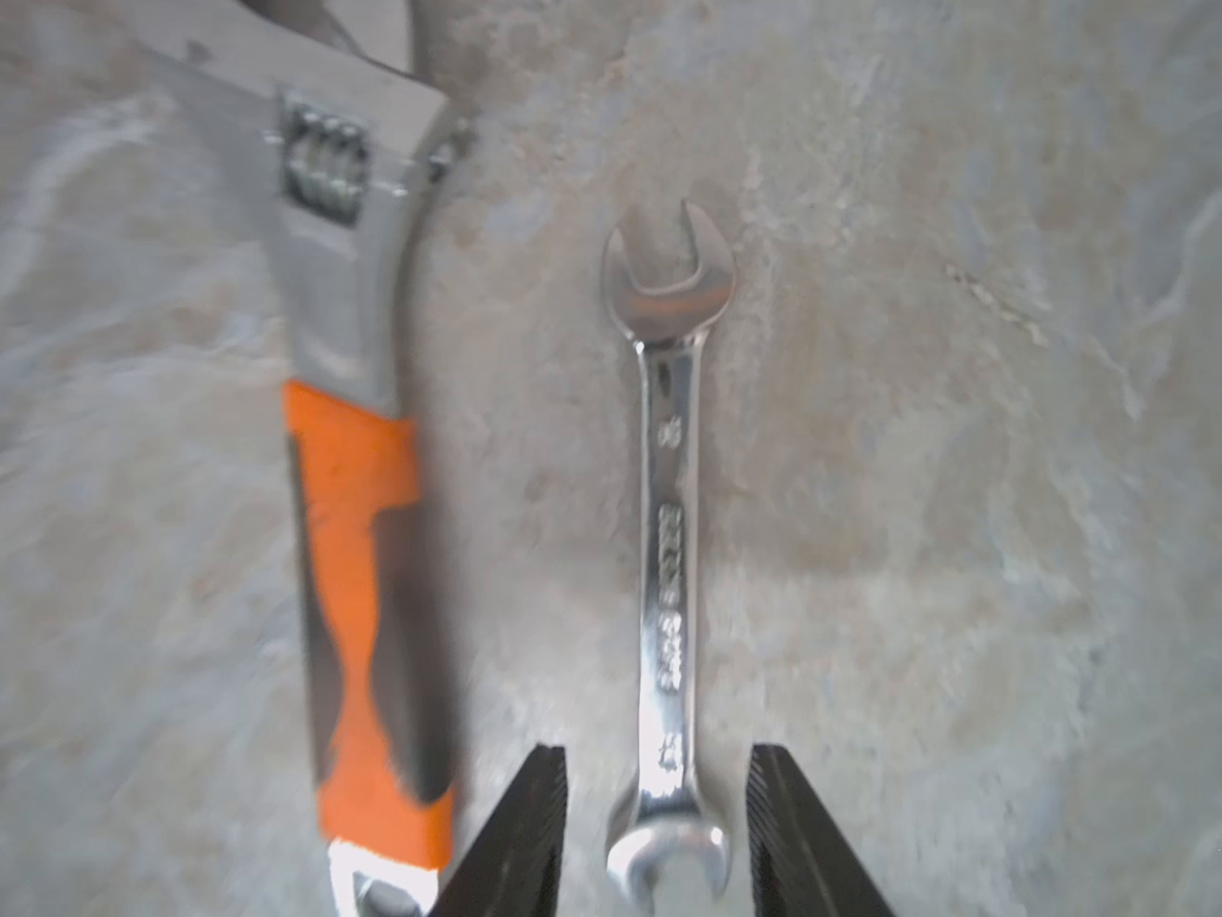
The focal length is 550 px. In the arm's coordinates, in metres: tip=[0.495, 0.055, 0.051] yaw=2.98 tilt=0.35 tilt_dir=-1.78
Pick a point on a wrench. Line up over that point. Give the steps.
Wrench: pixel (665, 820)
Going straight down, the gripper lands at: (663, 666)
Offset right in the picture ~ 0.001 m
Offset up in the picture ~ -0.038 m
Picture right, in the arm's axes = (cos(yaw), sin(yaw)) = (cos(2.98), sin(2.98)) = (-0.987, 0.161)
Picture up, in the arm's axes = (-sin(yaw), cos(yaw)) = (-0.161, -0.987)
Move = offset right * picture right + offset up * picture up = 0.001 * (-0.987, 0.161) + (-0.038) * (-0.161, -0.987) = (0.005, 0.038) m
New position = tip + move = (0.495, 0.055) + (0.005, 0.038) = (0.500, 0.093) m
Distance to move = sqrt(0.005**2 + 0.038**2) = 0.038 m
Lined up before the move (within 0.02 m)? 0.038 >= 0.02, so no
